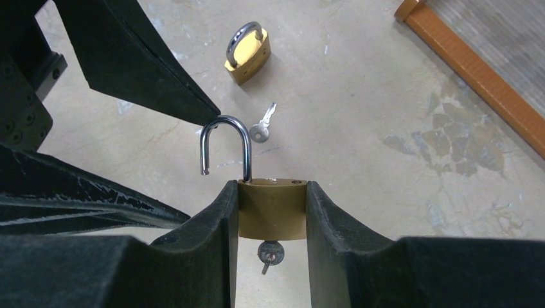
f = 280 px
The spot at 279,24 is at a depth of 0.284m.
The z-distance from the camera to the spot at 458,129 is 0.270m.
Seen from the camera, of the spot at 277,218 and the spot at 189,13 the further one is the spot at 189,13.
